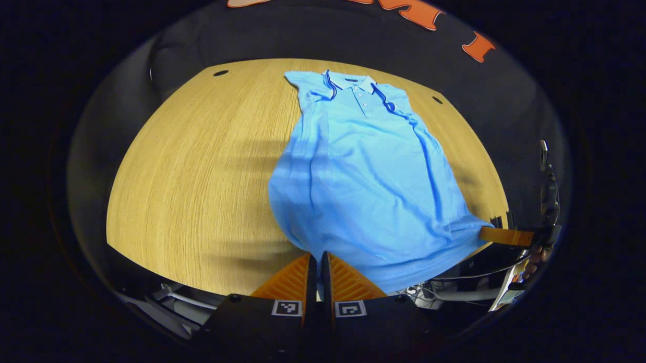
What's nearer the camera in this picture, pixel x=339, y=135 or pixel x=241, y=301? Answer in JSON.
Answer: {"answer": "pixel x=241, y=301"}
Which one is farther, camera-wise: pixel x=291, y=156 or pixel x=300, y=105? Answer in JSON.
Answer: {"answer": "pixel x=300, y=105"}
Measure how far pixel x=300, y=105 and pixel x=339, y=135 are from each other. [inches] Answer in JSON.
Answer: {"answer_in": 4.4}
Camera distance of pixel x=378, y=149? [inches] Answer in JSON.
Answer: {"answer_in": 10.9}
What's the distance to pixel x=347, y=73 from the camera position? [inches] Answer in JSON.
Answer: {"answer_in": 17.4}
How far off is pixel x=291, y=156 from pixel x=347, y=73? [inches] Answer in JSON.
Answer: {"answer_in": 17.1}
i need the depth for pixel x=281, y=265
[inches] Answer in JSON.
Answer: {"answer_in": 6.8}
